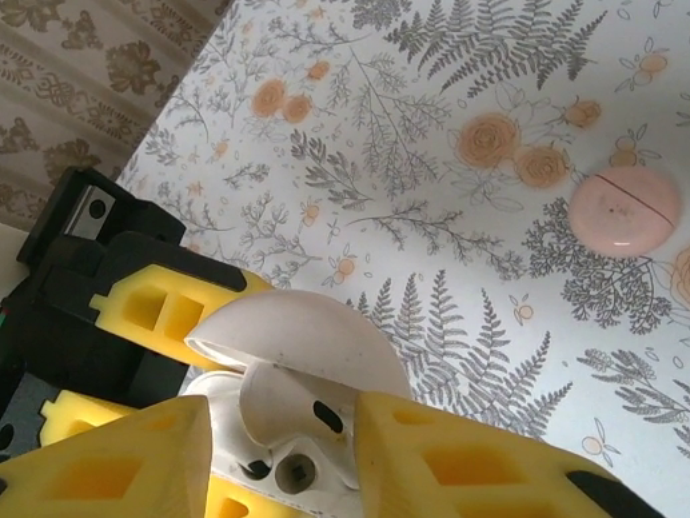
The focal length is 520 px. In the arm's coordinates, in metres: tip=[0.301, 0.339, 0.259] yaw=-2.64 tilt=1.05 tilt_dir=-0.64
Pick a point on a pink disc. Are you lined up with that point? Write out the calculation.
Pink disc: at (622, 210)
Spot straight below the gripper: (294, 418)
Offset right in the image ≈ 0.062 m
Offset up in the image ≈ 0.112 m
Image right, in the arm's axes = (cos(yaw), sin(yaw)) = (cos(-2.64), sin(-2.64)) = (-0.877, -0.481)
Image up, in the arm's axes = (-sin(yaw), cos(yaw)) = (0.481, -0.877)
Move = offset right · image right + offset up · image up = 0.062 · (-0.877, -0.481) + 0.112 · (0.481, -0.877) = (-0.001, -0.128) m
New position = tip + move = (0.301, 0.339) + (-0.001, -0.128) = (0.300, 0.211) m
Distance to move = √((-0.001)² + (-0.128)²) = 0.128 m
Lined up (within 0.02 m)? 0.128 ≥ 0.02, so no
